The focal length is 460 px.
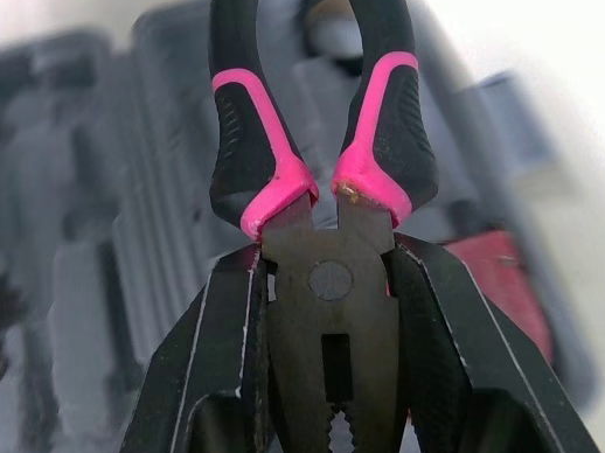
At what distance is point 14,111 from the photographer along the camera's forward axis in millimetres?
187

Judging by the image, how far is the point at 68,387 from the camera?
0.15 meters

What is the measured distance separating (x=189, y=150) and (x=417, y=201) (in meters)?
0.11

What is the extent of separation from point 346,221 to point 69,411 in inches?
4.75

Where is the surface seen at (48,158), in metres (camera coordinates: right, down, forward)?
(-0.101, -0.027, 0.176)

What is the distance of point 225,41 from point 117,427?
4.86 inches

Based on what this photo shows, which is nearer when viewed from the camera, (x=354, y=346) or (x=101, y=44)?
(x=354, y=346)

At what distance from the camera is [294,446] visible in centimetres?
7.4

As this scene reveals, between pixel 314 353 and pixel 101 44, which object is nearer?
pixel 314 353

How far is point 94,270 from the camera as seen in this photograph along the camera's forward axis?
15.4 centimetres

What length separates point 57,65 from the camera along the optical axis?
18.9cm

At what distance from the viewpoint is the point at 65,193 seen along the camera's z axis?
17.0cm

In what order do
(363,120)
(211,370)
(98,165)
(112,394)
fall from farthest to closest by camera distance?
(98,165)
(112,394)
(363,120)
(211,370)

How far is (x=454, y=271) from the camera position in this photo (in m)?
0.07

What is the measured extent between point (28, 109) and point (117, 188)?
0.06m

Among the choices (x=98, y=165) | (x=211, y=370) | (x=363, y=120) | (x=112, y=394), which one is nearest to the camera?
(x=211, y=370)

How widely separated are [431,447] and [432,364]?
1.3 cm

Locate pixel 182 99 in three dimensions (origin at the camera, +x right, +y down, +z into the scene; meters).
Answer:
(-0.047, -0.050, 0.178)

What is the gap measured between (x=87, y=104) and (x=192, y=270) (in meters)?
0.09

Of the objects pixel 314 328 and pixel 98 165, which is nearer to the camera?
pixel 314 328

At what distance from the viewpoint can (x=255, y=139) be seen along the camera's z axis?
0.301 ft

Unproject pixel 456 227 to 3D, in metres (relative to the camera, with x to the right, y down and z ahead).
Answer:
(0.054, 0.000, 0.163)

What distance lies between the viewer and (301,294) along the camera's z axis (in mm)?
81
